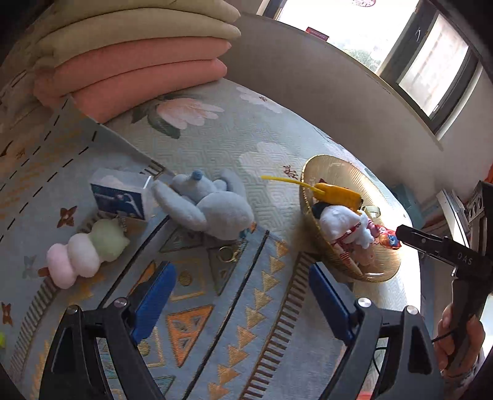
The real width of the light blue plush near <216, 209> is roughly 9.3cm.
From the camera's viewpoint, the closer of the gold ribbed bowl near <338, 172> and the light blue plush near <216, 209> is the light blue plush.
